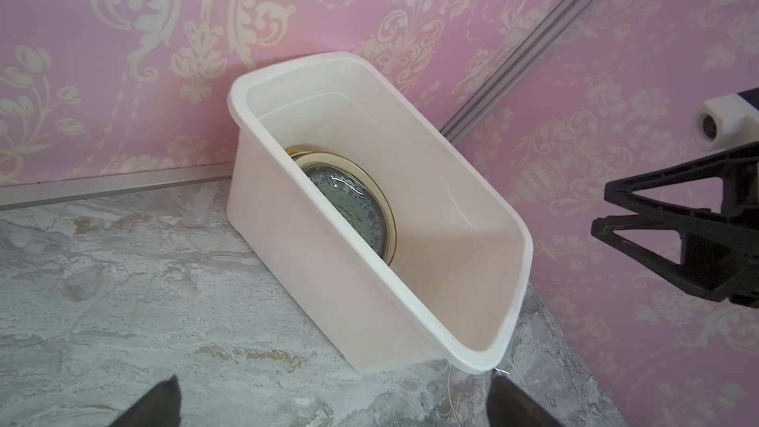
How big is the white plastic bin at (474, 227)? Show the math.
Real size ≈ 32.4 cm
Edge pixels: (248, 74), (497, 363)
Apparent size = sqrt((497 - 248)^2 + (363 - 74)^2) = 381 px
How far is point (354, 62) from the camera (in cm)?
41.5
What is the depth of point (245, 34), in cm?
33.3
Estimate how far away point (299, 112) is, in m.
0.414
